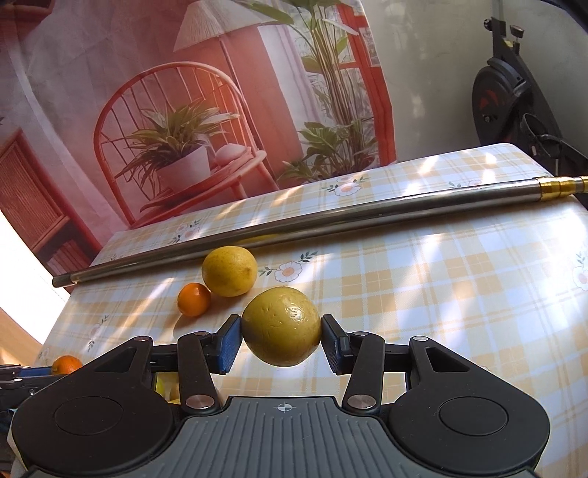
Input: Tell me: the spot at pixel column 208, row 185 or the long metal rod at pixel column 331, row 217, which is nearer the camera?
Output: Closer: the long metal rod at pixel column 331, row 217
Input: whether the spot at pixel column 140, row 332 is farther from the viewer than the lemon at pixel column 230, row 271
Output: yes
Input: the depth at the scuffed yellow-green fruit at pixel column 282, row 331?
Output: About 117 mm from the camera.
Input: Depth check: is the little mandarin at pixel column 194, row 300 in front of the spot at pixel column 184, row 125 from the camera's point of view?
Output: yes
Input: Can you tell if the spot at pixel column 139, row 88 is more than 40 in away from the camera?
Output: no
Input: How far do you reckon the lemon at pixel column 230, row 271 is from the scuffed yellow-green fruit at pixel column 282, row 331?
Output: Roughly 167 mm.
